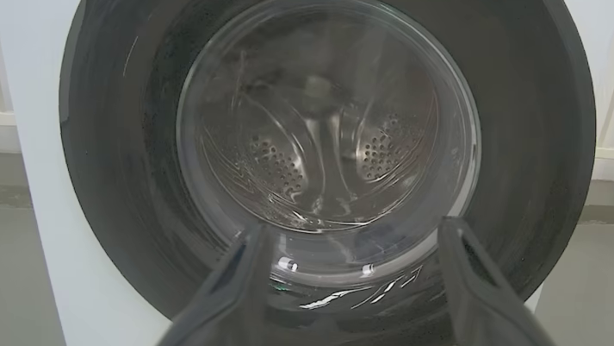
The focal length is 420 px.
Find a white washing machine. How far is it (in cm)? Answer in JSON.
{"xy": [309, 28], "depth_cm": 40.8}
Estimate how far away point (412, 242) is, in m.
0.501
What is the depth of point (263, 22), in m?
0.397
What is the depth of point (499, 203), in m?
0.470
